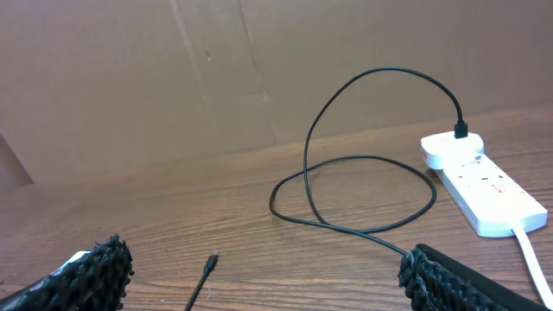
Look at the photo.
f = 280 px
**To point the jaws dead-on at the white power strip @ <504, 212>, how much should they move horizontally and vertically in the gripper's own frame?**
23.4 cm to the right, 10.2 cm down

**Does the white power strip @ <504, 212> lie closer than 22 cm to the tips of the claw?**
Nope

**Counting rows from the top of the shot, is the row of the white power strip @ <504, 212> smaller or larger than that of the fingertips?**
Smaller

